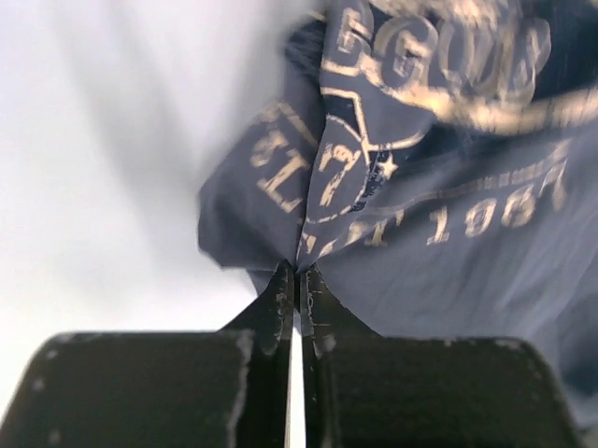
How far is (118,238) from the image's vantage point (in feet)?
0.520

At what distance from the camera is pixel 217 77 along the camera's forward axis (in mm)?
147

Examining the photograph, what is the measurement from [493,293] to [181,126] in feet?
0.599

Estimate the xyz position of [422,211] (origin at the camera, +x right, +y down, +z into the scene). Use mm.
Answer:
(57, -7, 172)

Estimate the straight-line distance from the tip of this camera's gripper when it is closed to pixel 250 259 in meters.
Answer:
0.020

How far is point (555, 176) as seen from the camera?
17.7cm

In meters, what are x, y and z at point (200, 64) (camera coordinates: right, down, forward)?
(-0.041, -0.065, 0.144)

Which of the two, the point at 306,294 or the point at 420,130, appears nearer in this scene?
the point at 306,294

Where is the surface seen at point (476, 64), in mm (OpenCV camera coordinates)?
(71, -67, 149)

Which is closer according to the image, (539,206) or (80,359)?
(80,359)

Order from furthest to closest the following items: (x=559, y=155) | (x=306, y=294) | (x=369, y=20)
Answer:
(x=559, y=155)
(x=369, y=20)
(x=306, y=294)

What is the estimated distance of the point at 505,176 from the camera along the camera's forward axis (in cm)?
17.1

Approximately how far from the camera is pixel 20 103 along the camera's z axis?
0.136m

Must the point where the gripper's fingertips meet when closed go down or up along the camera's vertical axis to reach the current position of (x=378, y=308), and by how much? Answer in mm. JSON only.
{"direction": "down", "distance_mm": 25}

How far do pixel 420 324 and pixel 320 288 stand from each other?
0.372 feet

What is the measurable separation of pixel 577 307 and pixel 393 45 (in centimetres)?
20.1

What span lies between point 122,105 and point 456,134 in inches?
5.48

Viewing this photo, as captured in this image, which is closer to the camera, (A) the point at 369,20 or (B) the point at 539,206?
(A) the point at 369,20

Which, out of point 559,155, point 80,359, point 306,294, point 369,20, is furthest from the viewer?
point 559,155

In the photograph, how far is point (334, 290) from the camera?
178mm

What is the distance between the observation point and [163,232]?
0.162m

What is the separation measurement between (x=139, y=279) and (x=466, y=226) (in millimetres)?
157

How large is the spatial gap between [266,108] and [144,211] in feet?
0.225

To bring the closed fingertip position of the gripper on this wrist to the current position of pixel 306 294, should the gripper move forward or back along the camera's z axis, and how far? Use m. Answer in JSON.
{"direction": "back", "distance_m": 0.043}

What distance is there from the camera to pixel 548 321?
223 mm

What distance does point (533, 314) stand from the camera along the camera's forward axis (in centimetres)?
21.6

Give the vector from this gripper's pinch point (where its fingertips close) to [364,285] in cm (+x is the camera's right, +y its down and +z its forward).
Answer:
(3.3, 1.1, 3.2)
